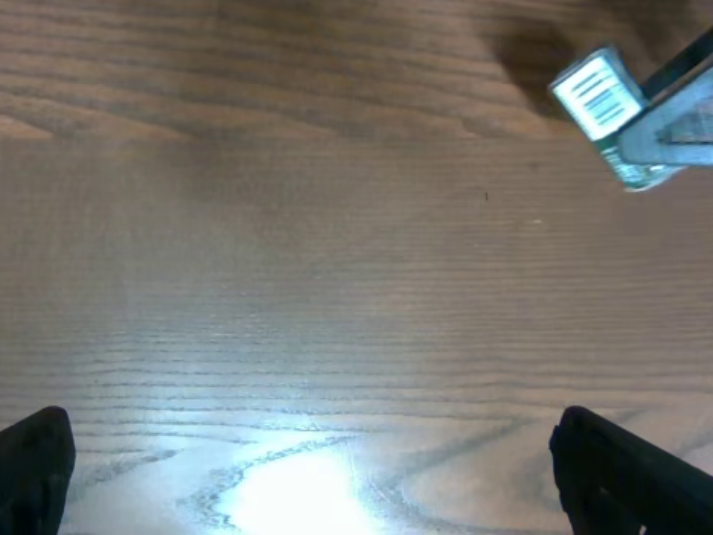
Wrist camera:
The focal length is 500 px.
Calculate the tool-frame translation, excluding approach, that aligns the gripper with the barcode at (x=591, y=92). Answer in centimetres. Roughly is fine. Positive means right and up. (13, 4)
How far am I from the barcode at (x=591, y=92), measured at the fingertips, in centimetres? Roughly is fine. 22
